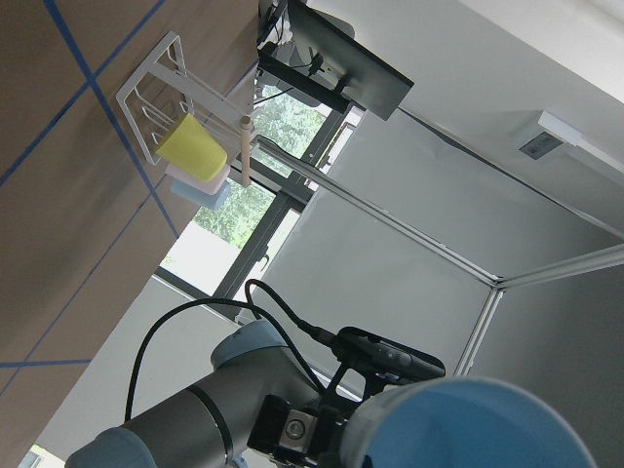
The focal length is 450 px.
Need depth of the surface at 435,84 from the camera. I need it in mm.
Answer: The surface at 435,84 sits about 2639 millimetres away.
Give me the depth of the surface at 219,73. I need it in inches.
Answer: The depth is 36 inches.
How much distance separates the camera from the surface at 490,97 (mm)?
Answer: 2505 millimetres.
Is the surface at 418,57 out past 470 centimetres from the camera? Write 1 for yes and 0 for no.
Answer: 0
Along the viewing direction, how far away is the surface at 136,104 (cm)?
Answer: It's 68 centimetres away.
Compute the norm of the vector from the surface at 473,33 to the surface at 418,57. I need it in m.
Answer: That's roughly 0.37 metres.
